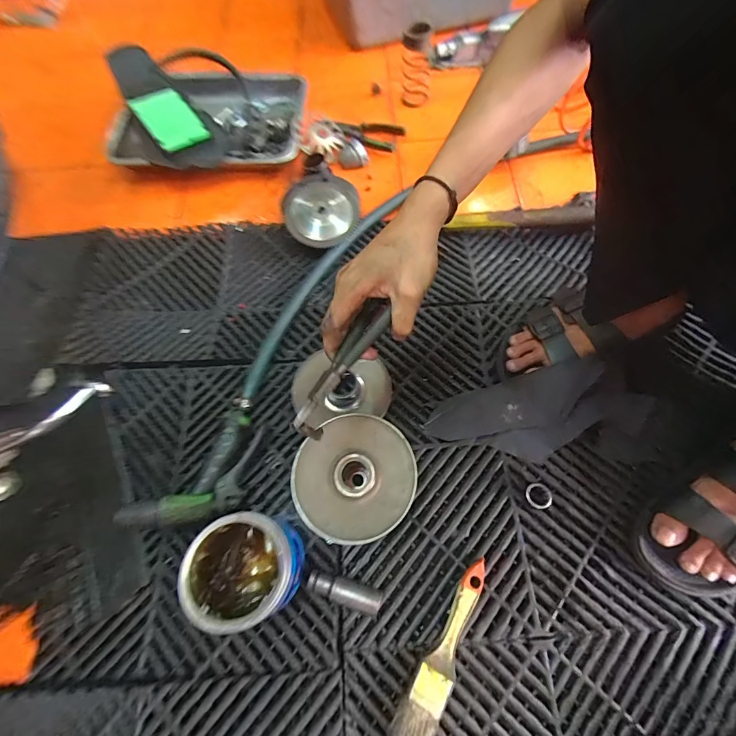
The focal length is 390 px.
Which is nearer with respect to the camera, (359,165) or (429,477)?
(429,477)

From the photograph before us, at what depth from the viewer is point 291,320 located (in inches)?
22.56

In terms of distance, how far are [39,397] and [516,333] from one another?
26.30 inches

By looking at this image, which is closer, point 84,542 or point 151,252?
point 84,542

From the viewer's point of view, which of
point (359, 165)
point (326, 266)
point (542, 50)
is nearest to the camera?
point (542, 50)

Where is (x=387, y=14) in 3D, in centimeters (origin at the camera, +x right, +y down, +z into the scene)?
(4.2, -73.4, 76.2)

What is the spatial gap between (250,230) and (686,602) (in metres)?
0.757

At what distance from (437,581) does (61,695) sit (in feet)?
1.289

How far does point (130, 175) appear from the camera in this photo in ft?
2.335

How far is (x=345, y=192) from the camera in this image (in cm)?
63.6

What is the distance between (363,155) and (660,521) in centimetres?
69.2

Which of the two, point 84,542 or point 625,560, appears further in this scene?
point 84,542

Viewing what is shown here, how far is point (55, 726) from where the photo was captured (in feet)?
1.337

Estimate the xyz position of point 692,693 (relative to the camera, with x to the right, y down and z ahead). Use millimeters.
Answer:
(317, 316, 379)

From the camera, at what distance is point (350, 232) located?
60.6 cm

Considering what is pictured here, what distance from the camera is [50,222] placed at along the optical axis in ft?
2.271

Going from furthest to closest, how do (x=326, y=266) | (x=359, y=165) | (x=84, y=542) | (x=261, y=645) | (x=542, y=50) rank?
(x=359, y=165), (x=326, y=266), (x=84, y=542), (x=261, y=645), (x=542, y=50)

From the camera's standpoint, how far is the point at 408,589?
0.435 m

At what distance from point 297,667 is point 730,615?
1.477 ft

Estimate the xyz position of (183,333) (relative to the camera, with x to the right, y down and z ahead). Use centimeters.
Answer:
(-27.3, -5.4, 58.5)

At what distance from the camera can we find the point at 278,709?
15.89 inches

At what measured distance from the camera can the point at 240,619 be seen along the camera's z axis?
1.212 feet
